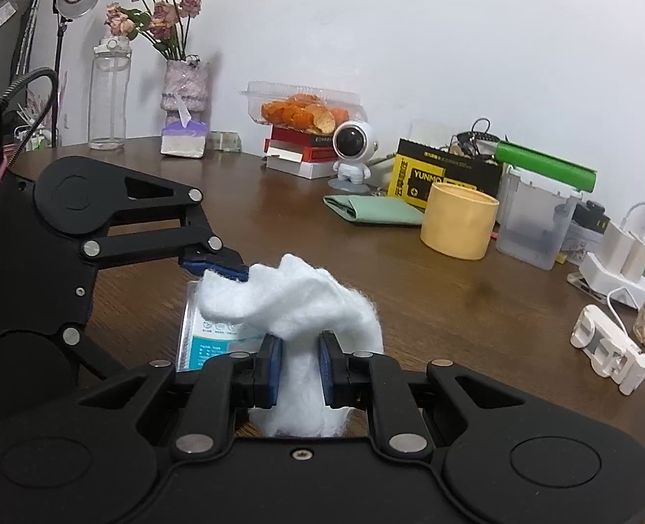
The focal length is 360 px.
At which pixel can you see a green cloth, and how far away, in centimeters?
[374,212], 51.4 centimeters

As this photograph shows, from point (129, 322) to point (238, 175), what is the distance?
0.49 metres

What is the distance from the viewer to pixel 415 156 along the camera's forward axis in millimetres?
620

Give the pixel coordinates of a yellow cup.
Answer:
(458, 227)

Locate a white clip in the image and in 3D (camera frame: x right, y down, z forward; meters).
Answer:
[609, 349], at (0.256, 0.078, 0.245)

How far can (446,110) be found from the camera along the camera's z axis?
0.64 meters

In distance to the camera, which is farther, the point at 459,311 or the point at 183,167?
the point at 183,167

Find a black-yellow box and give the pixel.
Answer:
[443,178]

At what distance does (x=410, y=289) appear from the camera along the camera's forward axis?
353mm

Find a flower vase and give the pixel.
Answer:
(186, 89)

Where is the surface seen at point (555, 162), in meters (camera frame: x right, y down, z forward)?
(0.325, -0.135, 0.420)

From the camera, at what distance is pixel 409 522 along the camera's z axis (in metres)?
0.04

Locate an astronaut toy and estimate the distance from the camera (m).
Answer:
[352,150], 0.655 m

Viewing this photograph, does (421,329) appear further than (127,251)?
Yes

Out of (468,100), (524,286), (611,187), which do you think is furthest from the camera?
(468,100)

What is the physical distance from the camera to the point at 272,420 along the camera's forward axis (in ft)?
0.46

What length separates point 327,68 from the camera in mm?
749

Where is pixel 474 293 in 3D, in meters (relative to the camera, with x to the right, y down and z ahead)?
(0.161, 0.034, 0.366)

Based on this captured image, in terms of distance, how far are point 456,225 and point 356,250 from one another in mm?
134

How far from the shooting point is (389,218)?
0.51 metres

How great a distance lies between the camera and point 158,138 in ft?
3.15

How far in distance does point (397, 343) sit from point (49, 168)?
0.25 m

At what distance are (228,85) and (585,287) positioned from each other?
0.95 metres
